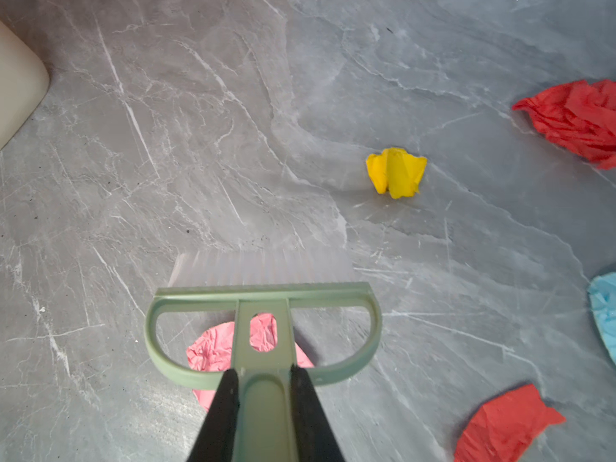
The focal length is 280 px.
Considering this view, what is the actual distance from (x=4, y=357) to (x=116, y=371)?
15.5 cm

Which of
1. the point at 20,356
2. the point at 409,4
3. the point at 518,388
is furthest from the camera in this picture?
the point at 409,4

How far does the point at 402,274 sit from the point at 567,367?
137 millimetres

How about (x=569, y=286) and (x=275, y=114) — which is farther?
(x=275, y=114)

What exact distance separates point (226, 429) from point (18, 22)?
72.8 centimetres

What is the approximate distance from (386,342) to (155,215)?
0.28 metres

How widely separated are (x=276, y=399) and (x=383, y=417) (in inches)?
9.05

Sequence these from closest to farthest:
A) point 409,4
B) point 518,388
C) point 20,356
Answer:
point 518,388 → point 20,356 → point 409,4

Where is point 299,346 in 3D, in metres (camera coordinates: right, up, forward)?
(-0.011, -0.104, 0.284)

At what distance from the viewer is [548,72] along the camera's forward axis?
1.098 ft

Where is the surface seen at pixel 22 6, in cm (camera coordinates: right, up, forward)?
(-52.0, 38.6, 43.2)

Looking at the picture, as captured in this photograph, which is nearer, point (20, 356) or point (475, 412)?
point (475, 412)

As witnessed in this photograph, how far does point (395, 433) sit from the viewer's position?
26.6 centimetres

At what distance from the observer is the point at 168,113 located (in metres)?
0.36

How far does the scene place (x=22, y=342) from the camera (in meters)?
0.30

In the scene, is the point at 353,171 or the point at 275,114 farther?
the point at 275,114

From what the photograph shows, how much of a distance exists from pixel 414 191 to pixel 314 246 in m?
0.11

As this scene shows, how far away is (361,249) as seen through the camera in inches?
11.90

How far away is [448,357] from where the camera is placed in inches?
10.91

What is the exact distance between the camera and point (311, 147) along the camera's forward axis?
0.33m

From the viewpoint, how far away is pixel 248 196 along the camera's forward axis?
12.66 inches

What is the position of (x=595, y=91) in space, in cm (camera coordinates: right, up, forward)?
(25.2, 11.7, 29.2)

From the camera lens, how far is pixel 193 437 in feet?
0.89
